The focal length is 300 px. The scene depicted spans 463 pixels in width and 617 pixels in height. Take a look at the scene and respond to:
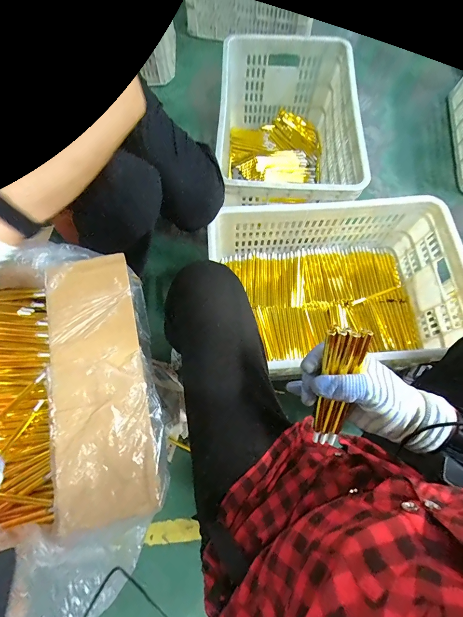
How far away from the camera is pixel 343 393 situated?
31.1 centimetres

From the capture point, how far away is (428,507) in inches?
9.42

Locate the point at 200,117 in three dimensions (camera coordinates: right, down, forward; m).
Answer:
(-0.114, -0.702, 1.102)

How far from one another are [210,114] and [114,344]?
1.018 metres

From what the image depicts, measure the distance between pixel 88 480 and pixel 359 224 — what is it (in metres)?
0.722

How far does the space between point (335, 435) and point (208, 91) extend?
1.205 meters

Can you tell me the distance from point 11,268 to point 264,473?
18.91 inches

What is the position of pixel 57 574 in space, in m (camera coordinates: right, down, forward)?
(-0.218, 0.333, 0.374)

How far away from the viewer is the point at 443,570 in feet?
0.631

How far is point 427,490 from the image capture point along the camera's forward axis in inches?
10.60

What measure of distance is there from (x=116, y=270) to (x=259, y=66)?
0.819 m

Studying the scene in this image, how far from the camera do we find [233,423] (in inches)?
15.90

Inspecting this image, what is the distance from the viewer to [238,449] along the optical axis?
40.3 centimetres

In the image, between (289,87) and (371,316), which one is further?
(289,87)

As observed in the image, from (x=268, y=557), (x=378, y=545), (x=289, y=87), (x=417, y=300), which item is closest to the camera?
(x=378, y=545)

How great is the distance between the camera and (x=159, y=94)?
110.7 cm

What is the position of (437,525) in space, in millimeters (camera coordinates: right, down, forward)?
(152, 161, 222)

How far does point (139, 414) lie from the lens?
1.281 ft

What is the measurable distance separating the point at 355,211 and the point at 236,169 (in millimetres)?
501

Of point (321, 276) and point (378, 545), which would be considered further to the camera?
point (321, 276)

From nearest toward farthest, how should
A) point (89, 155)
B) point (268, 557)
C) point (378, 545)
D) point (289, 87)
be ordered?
1. point (378, 545)
2. point (268, 557)
3. point (89, 155)
4. point (289, 87)

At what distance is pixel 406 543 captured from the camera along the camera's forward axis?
213mm
